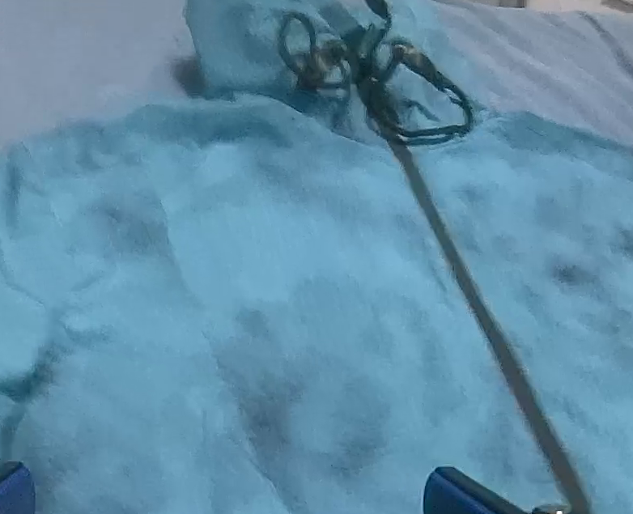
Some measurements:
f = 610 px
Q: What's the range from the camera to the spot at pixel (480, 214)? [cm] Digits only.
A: 42.9
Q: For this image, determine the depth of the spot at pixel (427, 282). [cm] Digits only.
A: 36.4
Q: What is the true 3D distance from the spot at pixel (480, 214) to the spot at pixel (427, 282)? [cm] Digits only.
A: 9.5
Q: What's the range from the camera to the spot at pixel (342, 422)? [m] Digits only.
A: 0.280
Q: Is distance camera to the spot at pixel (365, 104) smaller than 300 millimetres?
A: no
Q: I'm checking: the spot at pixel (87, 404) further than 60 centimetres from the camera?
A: no
